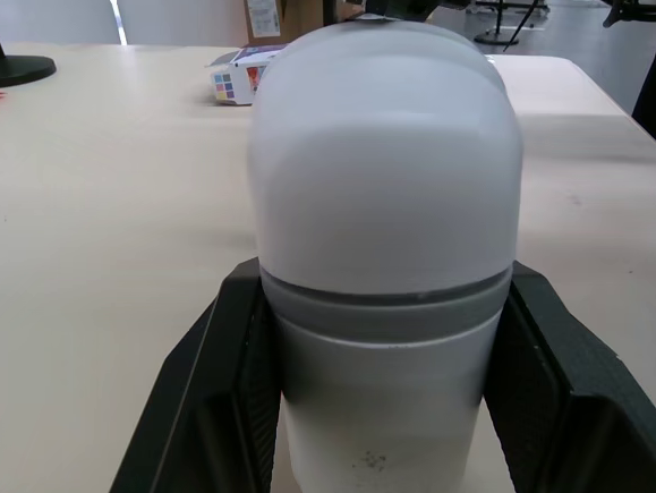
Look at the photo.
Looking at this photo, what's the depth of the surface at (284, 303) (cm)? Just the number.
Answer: 6.9
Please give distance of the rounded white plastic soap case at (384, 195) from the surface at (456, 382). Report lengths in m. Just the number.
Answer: 0.034
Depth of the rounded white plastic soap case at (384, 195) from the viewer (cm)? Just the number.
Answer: 5.8
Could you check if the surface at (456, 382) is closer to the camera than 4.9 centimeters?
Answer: no
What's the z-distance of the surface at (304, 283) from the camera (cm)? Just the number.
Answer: 6.5
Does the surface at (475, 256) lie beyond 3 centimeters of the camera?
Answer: yes
